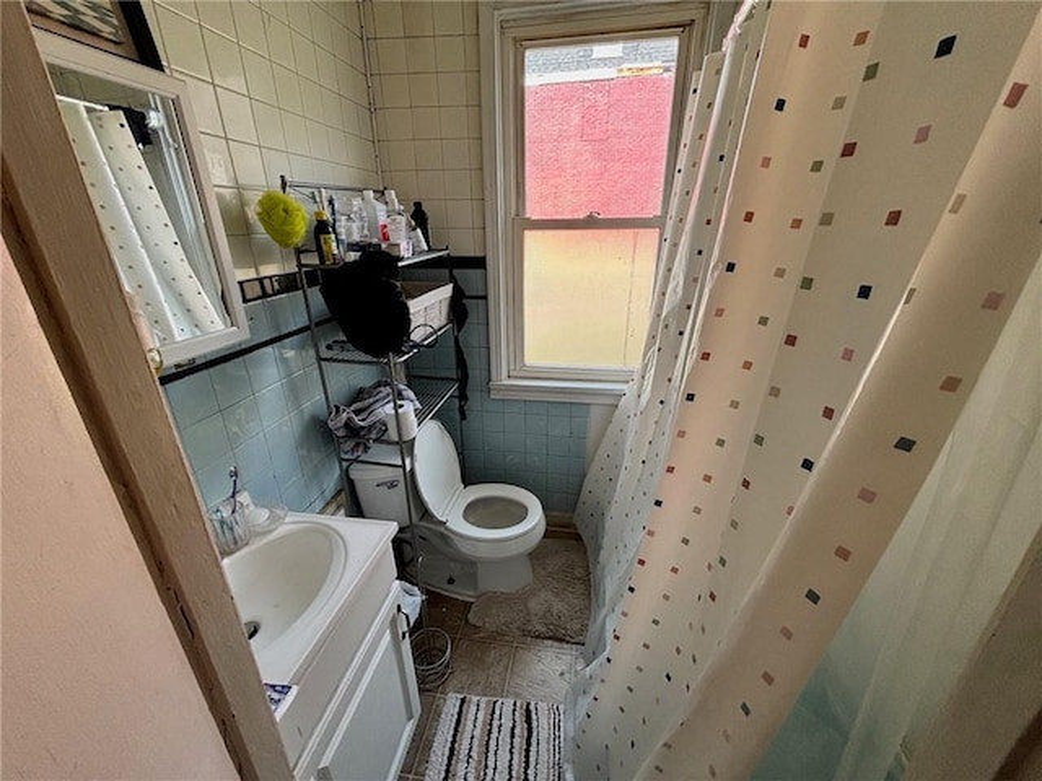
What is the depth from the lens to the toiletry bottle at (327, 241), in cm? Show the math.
Edge pixels: (321, 210), (328, 265)
Physical size across the view ≈ 16.1 cm
Size in pixels = sqrt((328 - 321)^2 + (265 - 210)^2) = 55 px
Focal length ≈ 420 px
Depth = focal length * physical size / size in pixels = 420 * 16.1 / 55 = 122.9 cm
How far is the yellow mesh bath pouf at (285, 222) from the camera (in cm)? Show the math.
Edge pixels: (281, 191), (281, 247)
Physical size across the view ≈ 14.3 cm
Size in pixels = 247 - 191 = 56 px
Depth = focal length * physical size / size in pixels = 420 * 14.3 / 56 = 107.2 cm
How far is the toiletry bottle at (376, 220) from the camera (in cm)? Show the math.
Edge pixels: (372, 190), (378, 243)
Physical size across the view ≈ 17.8 cm
Size in pixels = sqrt((378 - 372)^2 + (243 - 190)^2) = 53 px
Depth = focal length * physical size / size in pixels = 420 * 17.8 / 53 = 141.1 cm
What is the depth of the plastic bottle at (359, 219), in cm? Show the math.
Edge pixels: (356, 196), (360, 242)
Physical size across the view ≈ 14.9 cm
Size in pixels = sqrt((360 - 356)^2 + (242 - 196)^2) = 46 px
Depth = focal length * physical size / size in pixels = 420 * 14.9 / 46 = 136.0 cm
